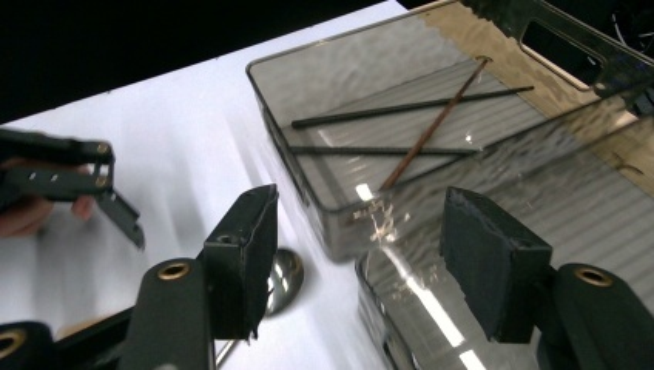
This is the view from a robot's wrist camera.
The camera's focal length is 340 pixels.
Q1. How far apart are the spot at pixel (x=233, y=309) and the spot at pixel (x=270, y=79) in real space, point to point?
A1. ~0.245 m.

Q2. How far apart are the spot at pixel (x=173, y=100) and the spot at pixel (x=36, y=270) in real space, point to point?
A2. ~0.201 m.

Q3. How far apart are the spot at pixel (x=53, y=133) and the spot at pixel (x=60, y=201) in real space, point to point?
A3. ~0.185 m.

Q4. How far is the spot at pixel (x=53, y=133) from me, looking through this camera?
A4. ~0.351 m.

